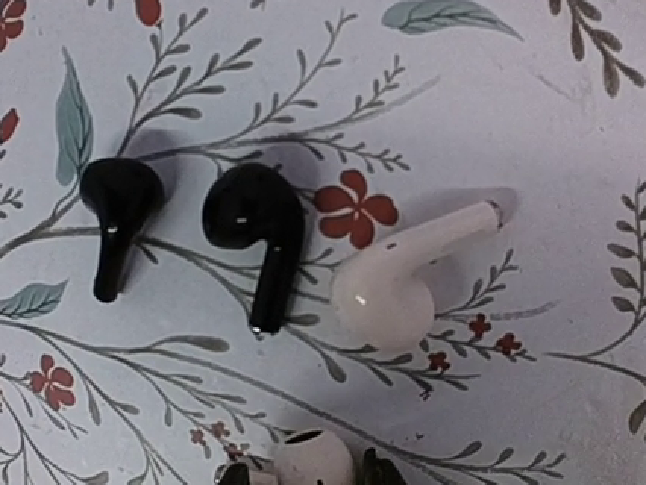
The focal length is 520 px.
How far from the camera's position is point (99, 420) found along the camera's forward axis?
0.11m

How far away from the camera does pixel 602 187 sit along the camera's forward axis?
82 mm

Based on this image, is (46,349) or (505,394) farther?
(46,349)

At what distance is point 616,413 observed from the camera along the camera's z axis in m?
0.09

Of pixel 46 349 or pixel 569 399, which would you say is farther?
pixel 46 349

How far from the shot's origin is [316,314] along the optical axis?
0.10 m

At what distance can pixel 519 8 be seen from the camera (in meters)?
0.08

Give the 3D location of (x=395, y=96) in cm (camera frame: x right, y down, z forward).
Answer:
(1.3, -2.6, 8.9)

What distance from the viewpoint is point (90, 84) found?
10.5 centimetres

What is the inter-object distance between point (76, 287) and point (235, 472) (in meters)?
0.06

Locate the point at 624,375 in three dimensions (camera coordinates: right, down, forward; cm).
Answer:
(5.6, 2.5, 8.4)

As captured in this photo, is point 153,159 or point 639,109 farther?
point 153,159

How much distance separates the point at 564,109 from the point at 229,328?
2.98 inches

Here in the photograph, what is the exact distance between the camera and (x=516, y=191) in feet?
0.28

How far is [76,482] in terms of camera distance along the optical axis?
11.8 cm

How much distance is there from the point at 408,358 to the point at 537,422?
2.8 centimetres

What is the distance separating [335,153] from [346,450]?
0.186 ft

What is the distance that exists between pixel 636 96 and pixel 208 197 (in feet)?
0.26

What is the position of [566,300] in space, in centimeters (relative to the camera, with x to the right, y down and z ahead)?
(4.4, 1.1, 8.6)

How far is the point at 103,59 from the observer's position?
0.10 meters

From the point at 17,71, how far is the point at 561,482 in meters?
0.16
